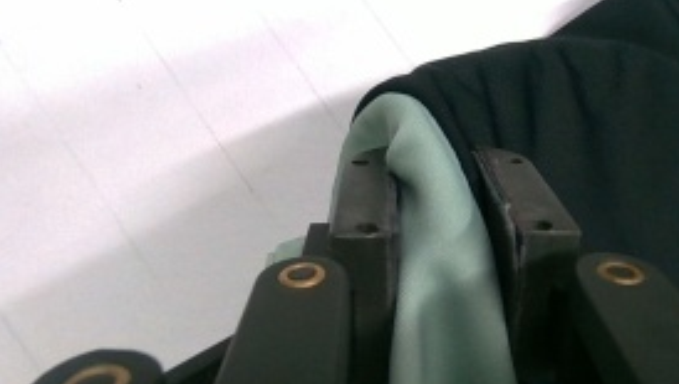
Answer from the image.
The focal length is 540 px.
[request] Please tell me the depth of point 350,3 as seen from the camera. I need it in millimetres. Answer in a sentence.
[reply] Looking through the camera, point 350,3 is about 165 millimetres away.
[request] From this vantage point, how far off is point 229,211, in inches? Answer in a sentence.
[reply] Measured from the camera, point 229,211 is 5.4 inches away.
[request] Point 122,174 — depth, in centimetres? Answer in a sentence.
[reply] Relative to the camera, point 122,174 sits at a depth of 13.6 centimetres.
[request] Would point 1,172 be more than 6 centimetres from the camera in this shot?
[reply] Yes.
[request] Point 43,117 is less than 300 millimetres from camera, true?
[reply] Yes.
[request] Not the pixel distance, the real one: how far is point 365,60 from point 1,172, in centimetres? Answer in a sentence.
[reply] The vector from point 365,60 to point 1,172 has a length of 9.5 centimetres.
